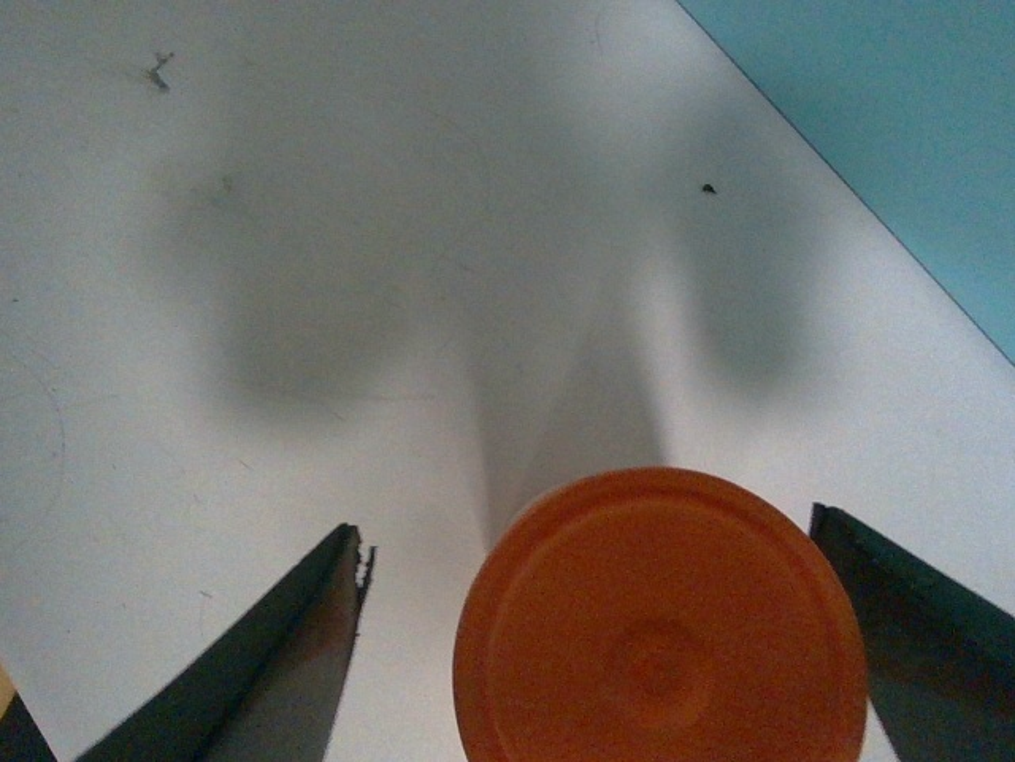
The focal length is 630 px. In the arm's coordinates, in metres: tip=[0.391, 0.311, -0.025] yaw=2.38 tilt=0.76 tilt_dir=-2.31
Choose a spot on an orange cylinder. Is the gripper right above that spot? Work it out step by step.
Orange cylinder: pixel (658, 637)
Spot straight below the gripper: (557, 530)
Gap right in the image: about 0.009 m
Gap up in the image: about -0.012 m
Image right, in the arm's axes = (cos(yaw), sin(yaw)) = (cos(2.38), sin(2.38)) = (-0.724, 0.690)
Image up, in the arm's axes = (-sin(yaw), cos(yaw)) = (-0.690, -0.724)
Move = gap right * image right + gap up * image up = 0.009 * (-0.724, 0.690) + (-0.012) * (-0.690, -0.724) = (0.002, 0.015) m
New position = tip + move = (0.391, 0.311) + (0.002, 0.015) = (0.393, 0.326) m
Distance to move = sqrt(0.002^2 + 0.015^2) = 0.015 m
Lined up (within 0.02 m)? 0.015 < 0.02, so yes
